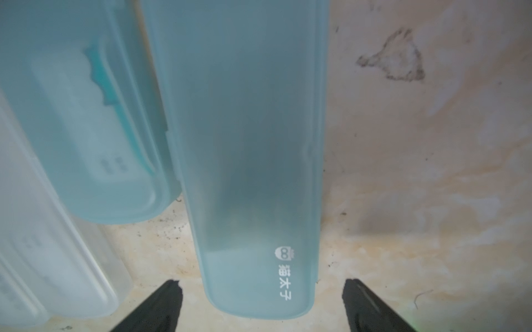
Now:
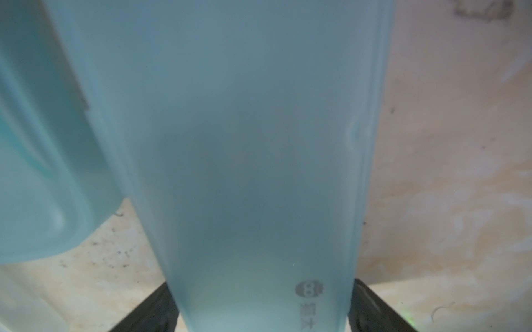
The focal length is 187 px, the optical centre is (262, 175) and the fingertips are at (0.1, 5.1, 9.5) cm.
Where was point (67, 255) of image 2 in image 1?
[143, 227]
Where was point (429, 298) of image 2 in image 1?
[409, 284]
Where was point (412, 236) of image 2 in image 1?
[384, 226]
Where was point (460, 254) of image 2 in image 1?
[427, 244]
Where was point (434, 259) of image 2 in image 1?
[406, 247]
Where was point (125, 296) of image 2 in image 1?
[174, 262]
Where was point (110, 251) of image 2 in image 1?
[169, 226]
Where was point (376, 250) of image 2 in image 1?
[357, 236]
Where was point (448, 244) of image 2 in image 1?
[415, 235]
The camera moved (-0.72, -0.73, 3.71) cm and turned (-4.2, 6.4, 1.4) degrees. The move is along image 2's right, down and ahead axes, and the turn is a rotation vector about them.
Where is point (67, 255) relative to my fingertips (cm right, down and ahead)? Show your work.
Match in image 1: (143, 227)
Lens distortion: small
Corrected for the turn = (143, 227) rotated by (4.2, -6.4, -1.4) degrees = (115, 219)
Disparity in x = 115 − 67 = 48 px
Pixels from centre = 115 − 262 = -147 px
Depth = (focal length × move right − pixels from centre × move ahead) ÷ disparity = (187 × (-0.72) − (-147) × 3.71) ÷ 48 = (-134.64 − (-545.37)) ÷ 48 = 410.73 ÷ 48 = 8.6 cm
Right of the camera ≈ -9.1 cm
Down from the camera ≈ 3.4 cm
From the fingertips = (right, down, depth) − fingertips = (-9.1, 3.4, 8.6) − (0.1, 5.1, 9.5) = (-9.2, -1.7, -0.9) cm
Would the fingertips close on that exact spot? no
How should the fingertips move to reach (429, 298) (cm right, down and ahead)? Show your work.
Match in image 1: (409, 284)
Lens distortion: small
Corrected for the turn = (409, 284) rotated by (4.2, -6.4, -1.4) degrees = (375, 256)
Disparity in x = 375 − 429 = -54 px
Pixels from centre = 375 − 262 = 113 px
Depth = (focal length × move right − pixels from centre × move ahead) ÷ disparity = (187 × (-0.72) − 113 × 3.71) ÷ (-54) = (-134.64 − 419.23) ÷ (-54) = -553.87 ÷ (-54) = 10.3 cm
Right of the camera ≈ 9.3 cm
Down from the camera ≈ 6.3 cm
From the fingertips = (right, down, depth) − fingertips = (9.3, 6.3, 10.3) − (0.1, 5.1, 9.5) = (9.2, 1.2, 0.8) cm
Would the fingertips close on that exact spot? no
